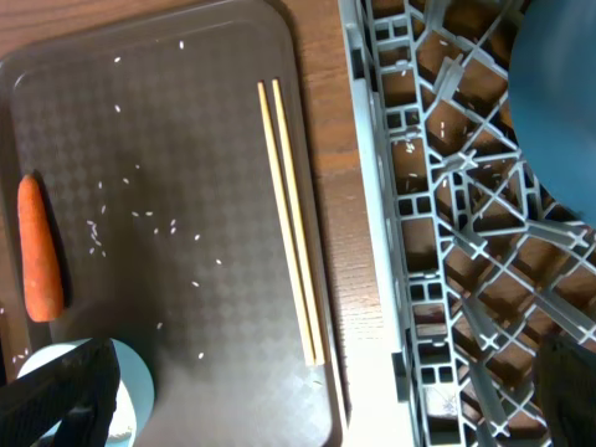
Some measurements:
- Is point (188, 157) located more distant from the camera compared to point (432, 204)?
- yep
- If I'm looking through this camera, how far away is point (103, 24) in centimetres?
- 37 centimeters
- Let me check the distance from point (103, 24) to point (477, 103). I need it in centimetres.
- 33 centimeters
